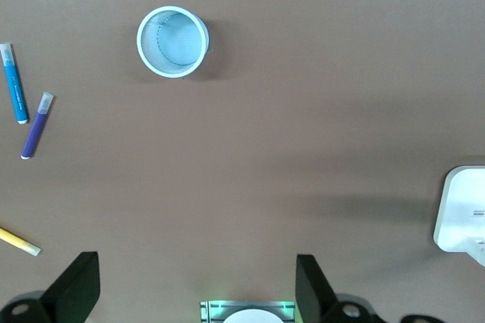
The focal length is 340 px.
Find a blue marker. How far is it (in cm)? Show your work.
Location: (16, 94)
Opposite edges: (4, 44), (23, 122)
Span in pixels = sqrt((23 - 4)^2 + (122 - 44)^2) = 80 px
Physical span ≈ 13.1 cm
Depth = focal length * physical span / span in pixels = 340 * 13.1 / 80 = 55.7 cm
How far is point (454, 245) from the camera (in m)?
0.612
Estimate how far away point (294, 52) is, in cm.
52.5
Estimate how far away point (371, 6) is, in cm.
49.9
